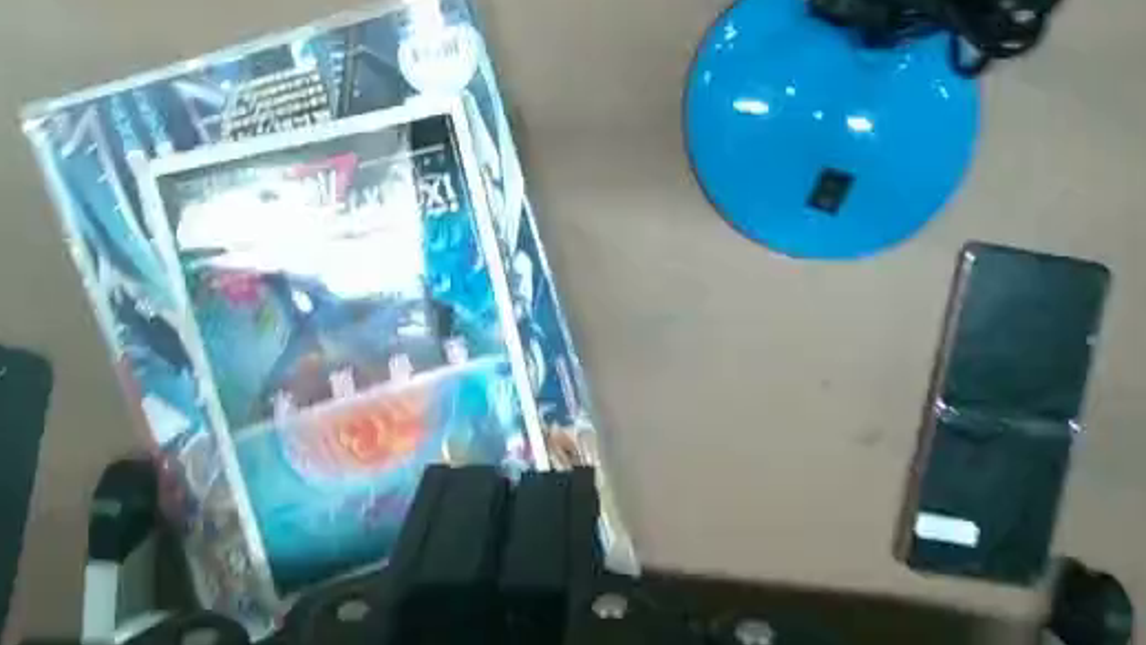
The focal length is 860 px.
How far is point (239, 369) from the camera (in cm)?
39.0
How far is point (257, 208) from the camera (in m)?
0.39
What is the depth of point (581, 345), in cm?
41.9
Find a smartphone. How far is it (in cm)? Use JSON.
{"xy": [1001, 425], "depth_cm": 42.3}
